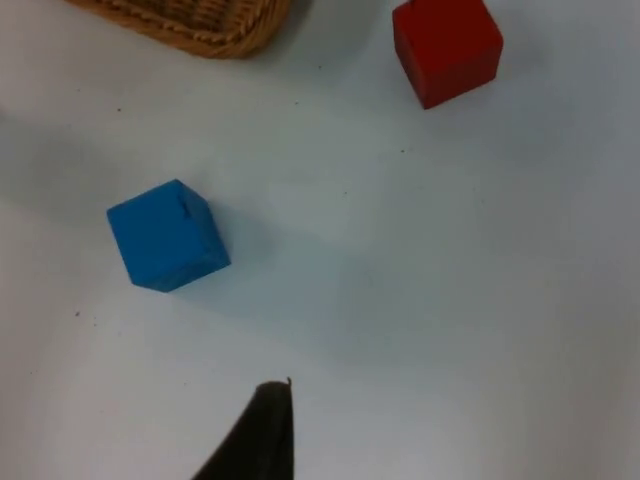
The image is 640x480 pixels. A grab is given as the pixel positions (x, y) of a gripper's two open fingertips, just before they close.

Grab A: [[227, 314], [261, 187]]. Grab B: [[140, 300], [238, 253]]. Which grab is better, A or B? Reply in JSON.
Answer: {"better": "B", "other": "slips"}

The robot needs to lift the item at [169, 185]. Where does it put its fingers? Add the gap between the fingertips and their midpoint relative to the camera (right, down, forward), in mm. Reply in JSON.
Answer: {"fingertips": [[126, 285], [228, 205]], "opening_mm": 82, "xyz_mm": [-90, -8, 389]}

